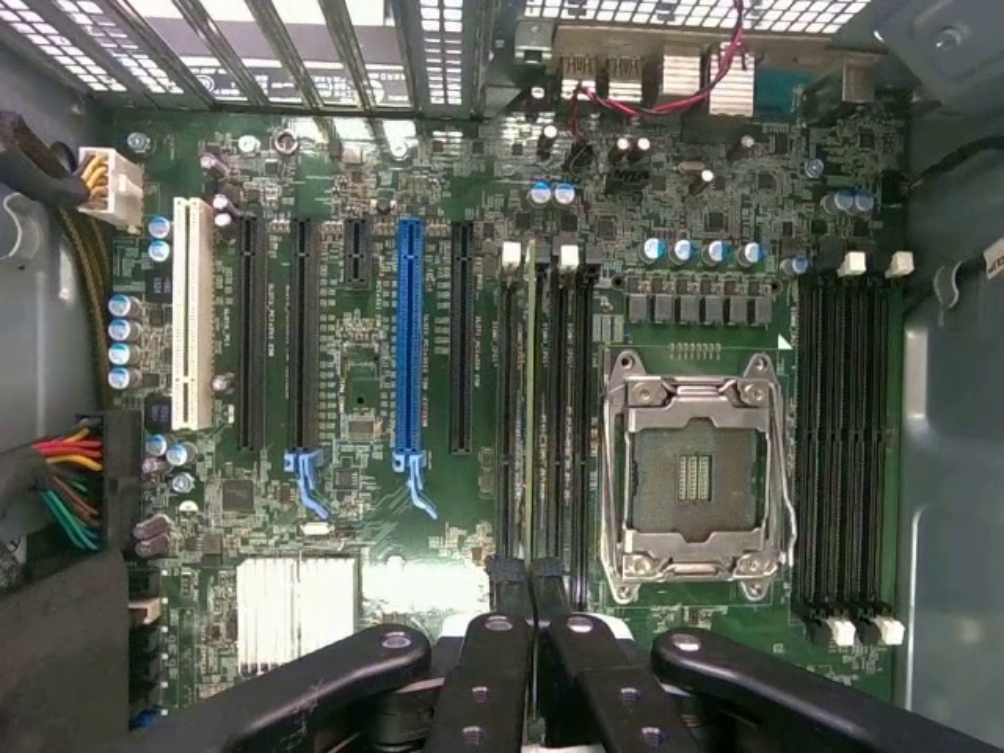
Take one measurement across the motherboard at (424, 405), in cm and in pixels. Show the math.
Physical size ≈ 30.8 cm
Edges: (142, 409), (898, 399)
Apparent size = √((898 − 142)² + (409 − 399)²) = 756 px
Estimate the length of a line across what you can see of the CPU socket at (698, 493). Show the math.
Physical size ≈ 8.4 cm
Edges: (698, 375), (698, 581)
Apparent size = 581 − 375 = 206 px
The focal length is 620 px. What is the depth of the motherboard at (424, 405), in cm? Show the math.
Distance = focal length × physical size ÷ apparent size = 620 × 30.8 ÷ 756 = 25.3 cm
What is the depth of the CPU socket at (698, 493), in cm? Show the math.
Distance = focal length × physical size ÷ apparent size = 620 × 8.4 ÷ 206 = 25.3 cm
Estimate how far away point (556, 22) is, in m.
0.212
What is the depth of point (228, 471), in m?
0.243
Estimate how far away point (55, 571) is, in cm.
18.5
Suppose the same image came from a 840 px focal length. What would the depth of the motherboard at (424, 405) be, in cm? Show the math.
Distance = focal length × physical size ÷ apparent size = 840 × 30.8 ÷ 756 = 34.2 cm
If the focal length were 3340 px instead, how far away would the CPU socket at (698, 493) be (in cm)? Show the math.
Distance = focal length × physical size ÷ apparent size = 3340 × 8.4 ÷ 206 = 136.2 cm
